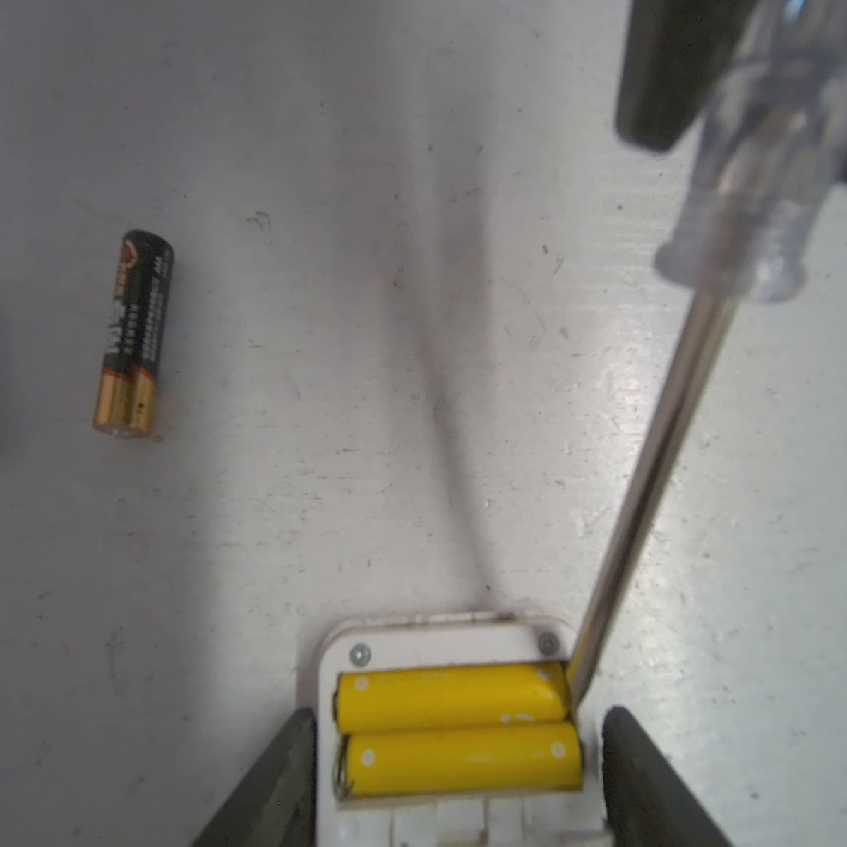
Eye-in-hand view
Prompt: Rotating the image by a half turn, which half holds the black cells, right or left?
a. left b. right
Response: b

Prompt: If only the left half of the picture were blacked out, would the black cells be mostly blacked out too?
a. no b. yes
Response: b

